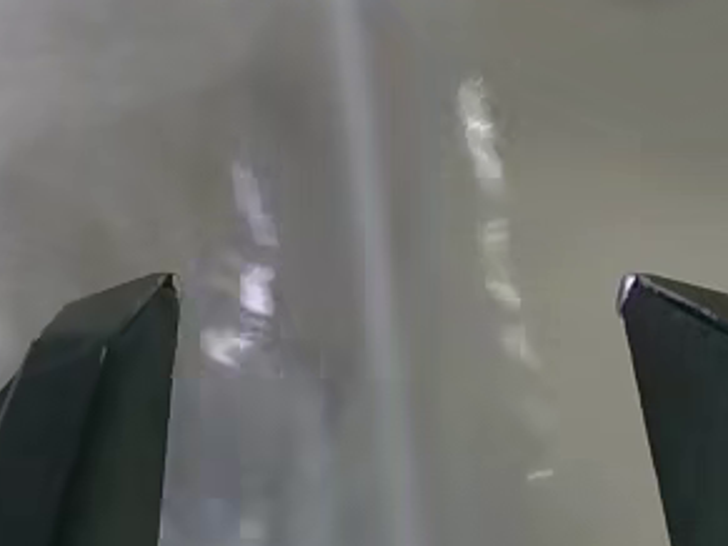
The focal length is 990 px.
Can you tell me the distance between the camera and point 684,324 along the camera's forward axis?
0.089 meters

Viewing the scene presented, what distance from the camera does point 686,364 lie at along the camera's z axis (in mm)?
88

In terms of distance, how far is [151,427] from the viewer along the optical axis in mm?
84

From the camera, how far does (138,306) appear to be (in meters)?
0.085
